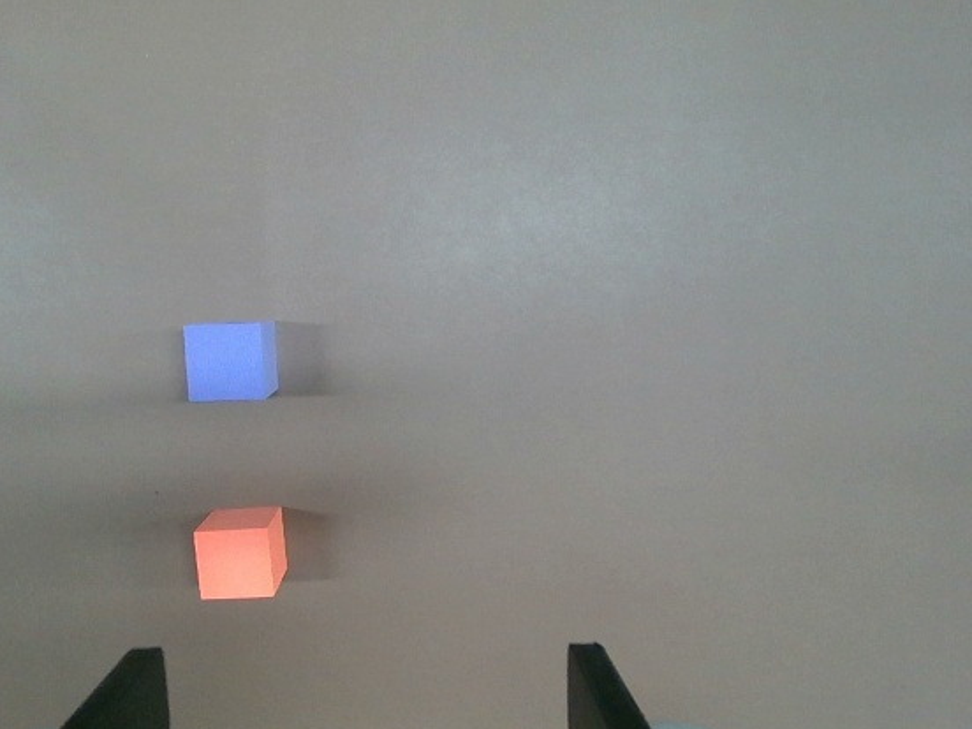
Looking at the image, how far left or right of the fingertips is the block at (238, 543) in centimetres? Format: JSON Count right as positive.
=> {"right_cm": -12.8}
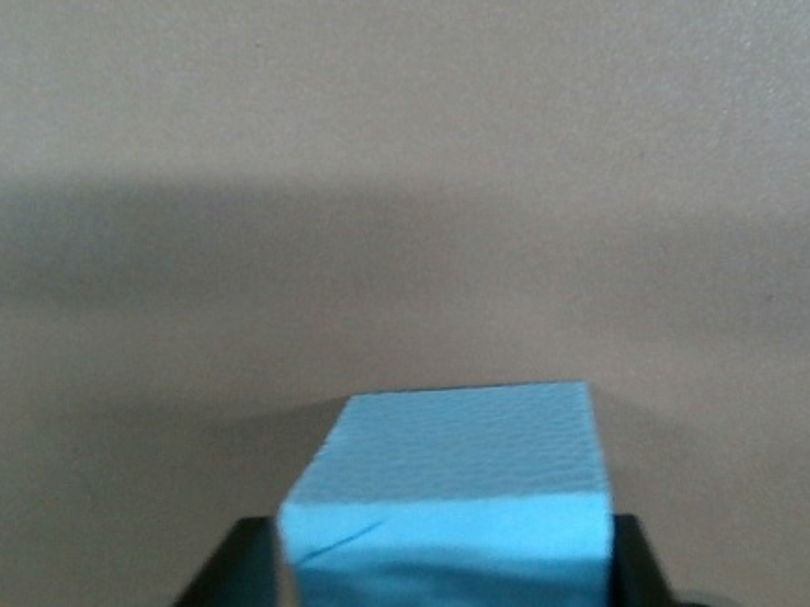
Looking at the image, how far left or right of the fingertips is the blue block in centimetres? Format: JSON Positive means right.
=> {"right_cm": 0.4}
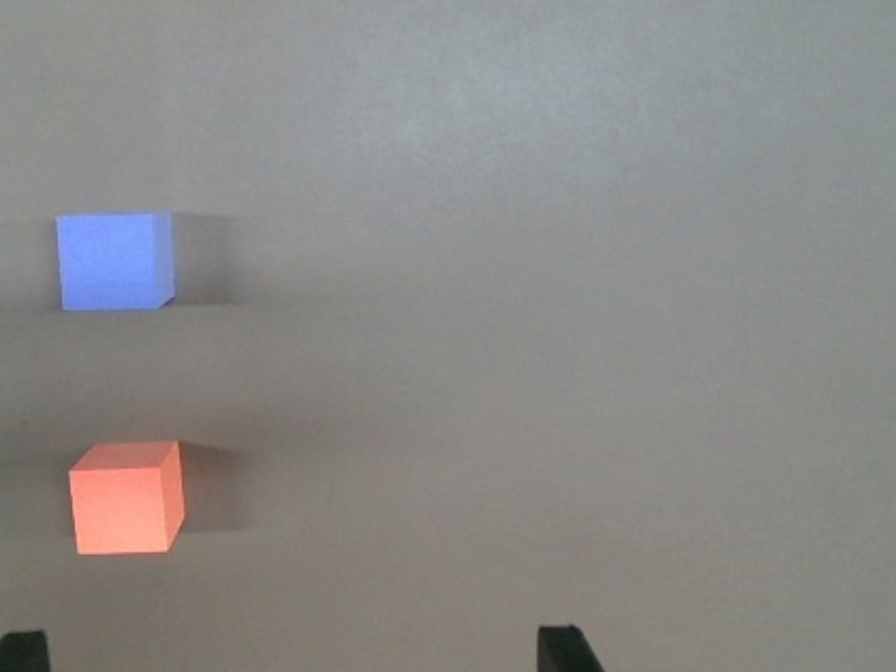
Looking at the image, how far left or right of the fingertips is the orange block in centimetres? Format: JSON Count right as positive.
=> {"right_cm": -13.6}
